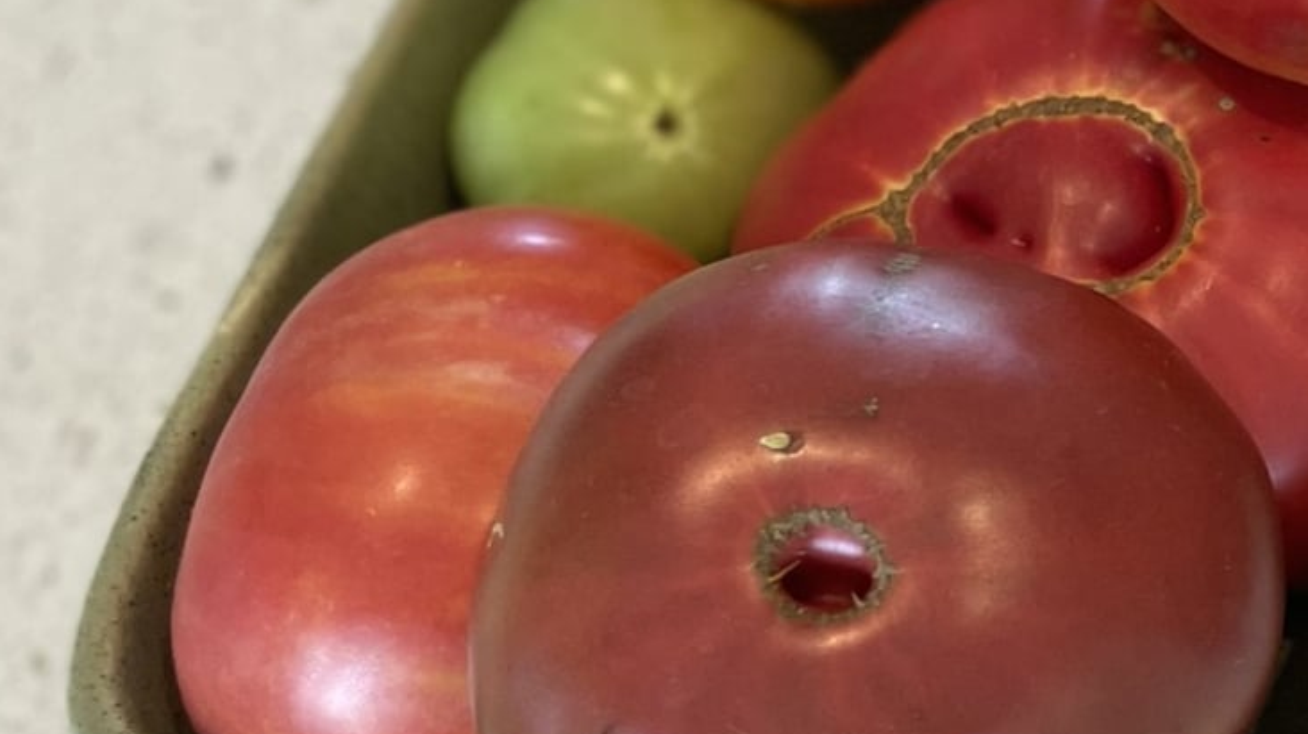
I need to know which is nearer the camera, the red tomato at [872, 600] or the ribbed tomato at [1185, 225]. the red tomato
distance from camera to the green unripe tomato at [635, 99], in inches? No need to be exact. about 20 in
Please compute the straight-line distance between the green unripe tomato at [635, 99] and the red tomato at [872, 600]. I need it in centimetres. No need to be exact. about 16 cm
